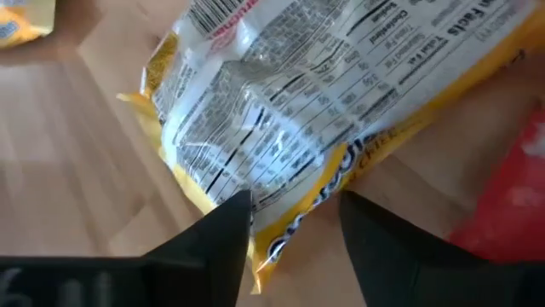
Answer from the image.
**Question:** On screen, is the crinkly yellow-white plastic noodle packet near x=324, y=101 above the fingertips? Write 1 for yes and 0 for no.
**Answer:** 1

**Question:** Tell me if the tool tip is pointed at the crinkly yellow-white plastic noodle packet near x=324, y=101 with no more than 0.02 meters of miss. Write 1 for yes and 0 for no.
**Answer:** 0

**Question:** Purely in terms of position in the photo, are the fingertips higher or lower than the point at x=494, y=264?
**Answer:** higher

